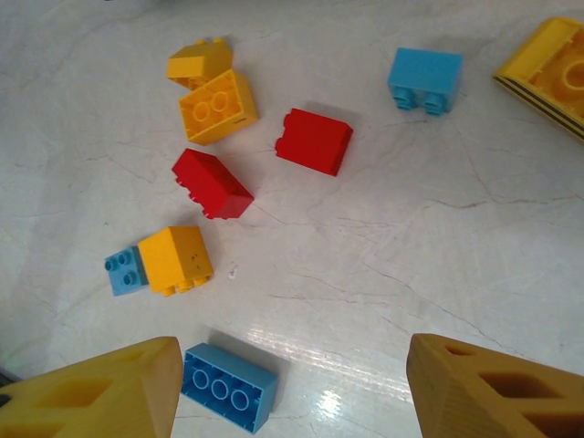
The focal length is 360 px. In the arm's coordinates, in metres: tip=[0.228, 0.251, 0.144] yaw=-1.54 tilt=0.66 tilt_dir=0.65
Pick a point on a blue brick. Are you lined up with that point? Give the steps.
Blue brick: at (228, 386)
Spot straight below the gripper: (383, 291)
Gap right in the picture ≈ -0.098 m
Gap up in the picture ≈ -0.063 m
Picture right, in the arm's axes = (cos(yaw), sin(yaw)) = (cos(-1.54), sin(-1.54)) = (0.031, -1.000)
Picture up, in the arm's axes = (-sin(yaw), cos(yaw)) = (1.000, 0.031)
Move = gap right × picture right + gap up × picture up = -0.098 × (0.031, -1.000) + (-0.063) × (1.000, 0.031) = (-0.066, 0.096) m
New position = tip + move = (0.228, 0.251) + (-0.066, 0.096) = (0.162, 0.347) m
Length of the move = √((-0.066)² + 0.096²) = 0.116 m
Lined up (within 0.02 m)? 0.116 ≥ 0.02, so no
